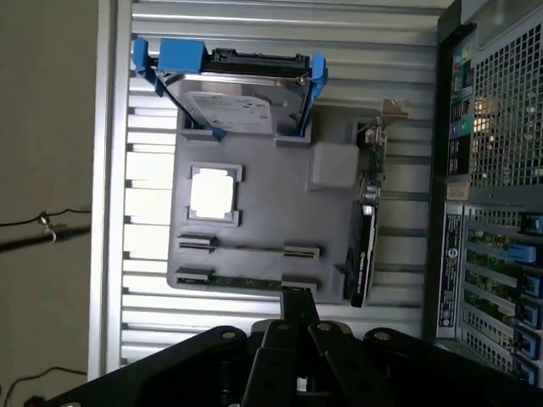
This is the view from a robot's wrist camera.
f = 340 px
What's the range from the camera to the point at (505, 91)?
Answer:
258 millimeters
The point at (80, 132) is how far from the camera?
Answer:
1249 millimeters
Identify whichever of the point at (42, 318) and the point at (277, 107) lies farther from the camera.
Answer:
The point at (42, 318)
